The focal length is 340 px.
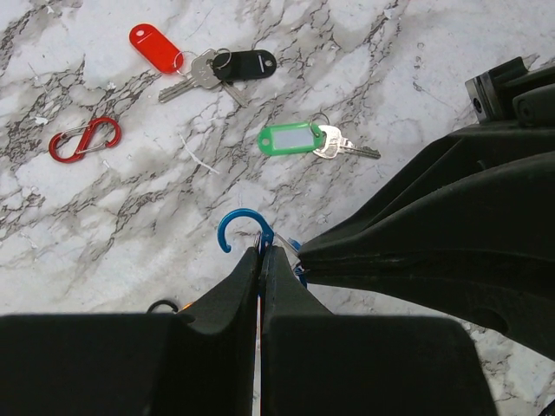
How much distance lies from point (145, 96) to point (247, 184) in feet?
0.331

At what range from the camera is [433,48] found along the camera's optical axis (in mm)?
274

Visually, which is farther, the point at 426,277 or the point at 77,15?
the point at 77,15

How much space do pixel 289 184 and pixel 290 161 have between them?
0.67 inches

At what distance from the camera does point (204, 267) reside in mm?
242

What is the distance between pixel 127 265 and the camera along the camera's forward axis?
239 millimetres

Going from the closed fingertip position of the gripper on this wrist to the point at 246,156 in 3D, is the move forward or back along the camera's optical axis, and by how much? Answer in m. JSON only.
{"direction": "forward", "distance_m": 0.104}

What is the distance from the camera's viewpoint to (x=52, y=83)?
0.248 m

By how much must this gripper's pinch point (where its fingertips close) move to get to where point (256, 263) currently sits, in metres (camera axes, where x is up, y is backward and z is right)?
(0.001, 0.030, -0.001)

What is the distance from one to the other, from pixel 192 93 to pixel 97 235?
0.408ft

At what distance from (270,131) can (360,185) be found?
79mm

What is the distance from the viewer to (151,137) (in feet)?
0.817

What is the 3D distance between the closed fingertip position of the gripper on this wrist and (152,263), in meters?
0.125

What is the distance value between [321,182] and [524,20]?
22.5cm

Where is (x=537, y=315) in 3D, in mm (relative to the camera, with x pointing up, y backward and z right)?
(-23, -74, 56)

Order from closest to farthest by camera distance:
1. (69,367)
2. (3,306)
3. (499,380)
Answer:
1. (69,367)
2. (3,306)
3. (499,380)

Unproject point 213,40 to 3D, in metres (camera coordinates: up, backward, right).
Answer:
(0.133, -0.260, -0.052)

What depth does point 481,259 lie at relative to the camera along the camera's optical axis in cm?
8.6

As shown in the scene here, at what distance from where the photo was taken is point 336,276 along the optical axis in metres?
0.132

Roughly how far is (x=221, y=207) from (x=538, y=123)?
0.198 meters

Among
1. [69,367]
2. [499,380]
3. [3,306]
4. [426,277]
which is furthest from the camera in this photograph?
[499,380]

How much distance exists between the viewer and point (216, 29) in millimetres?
262

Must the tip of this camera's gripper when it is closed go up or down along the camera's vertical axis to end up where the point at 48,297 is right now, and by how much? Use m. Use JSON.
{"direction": "down", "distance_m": 0.040}

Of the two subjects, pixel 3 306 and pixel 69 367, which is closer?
pixel 69 367

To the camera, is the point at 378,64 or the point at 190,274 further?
the point at 378,64

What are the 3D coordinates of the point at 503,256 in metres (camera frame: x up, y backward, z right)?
(-0.010, -0.081, 0.054)

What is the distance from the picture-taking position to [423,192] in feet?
0.391
